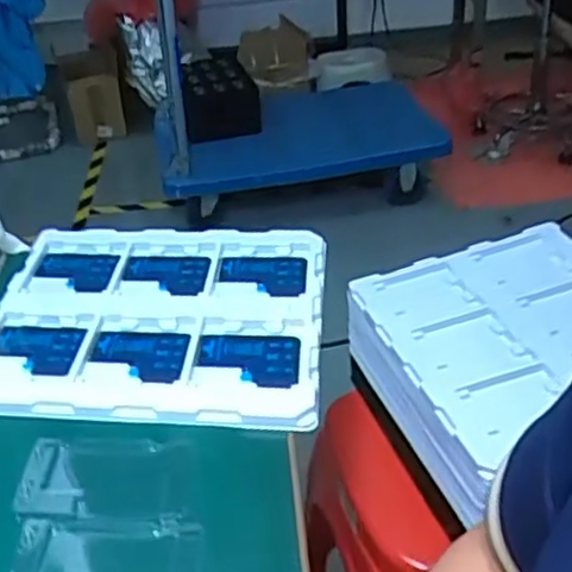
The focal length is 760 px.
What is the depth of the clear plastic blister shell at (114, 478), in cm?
57.4
